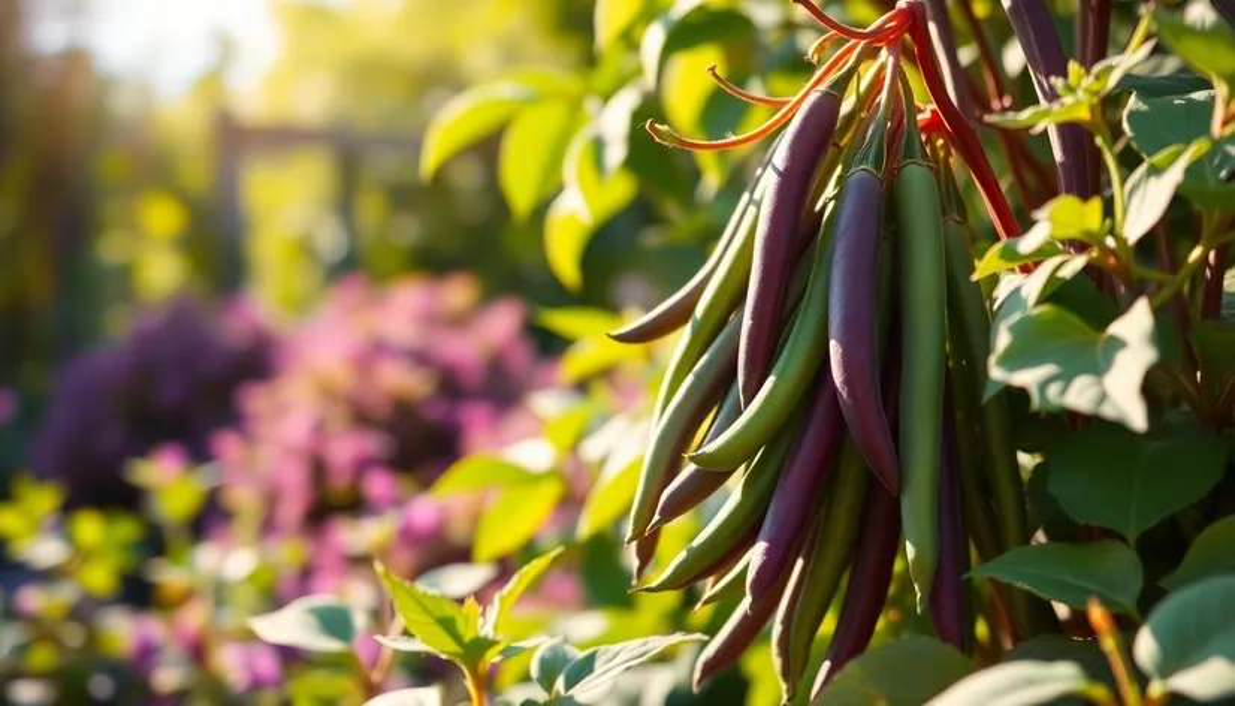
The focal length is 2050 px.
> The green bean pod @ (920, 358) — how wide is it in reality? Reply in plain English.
Width-wise, the green bean pod @ (920, 358) comes in at 1.2 centimeters.
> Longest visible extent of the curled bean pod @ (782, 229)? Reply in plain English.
Physically, the curled bean pod @ (782, 229) is about 10.4 centimeters in length.
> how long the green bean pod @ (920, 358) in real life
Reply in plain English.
The overall length of the green bean pod @ (920, 358) works out to 14.3 centimeters.
